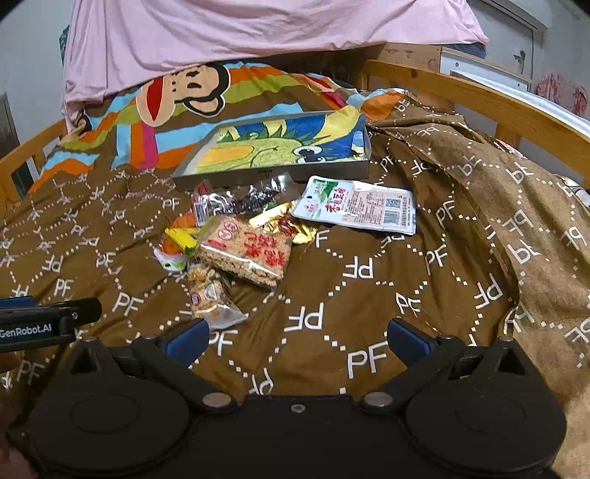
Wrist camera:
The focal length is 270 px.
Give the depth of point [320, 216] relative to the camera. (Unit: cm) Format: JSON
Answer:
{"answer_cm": 34.8}
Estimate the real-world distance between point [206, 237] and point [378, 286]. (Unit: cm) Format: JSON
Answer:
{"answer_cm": 18.6}
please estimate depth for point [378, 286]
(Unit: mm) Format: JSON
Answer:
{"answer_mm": 254}
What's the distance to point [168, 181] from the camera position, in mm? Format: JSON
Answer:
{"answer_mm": 525}
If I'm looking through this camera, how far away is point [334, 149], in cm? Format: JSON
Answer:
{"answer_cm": 50.2}
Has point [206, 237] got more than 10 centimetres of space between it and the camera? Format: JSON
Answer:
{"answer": true}
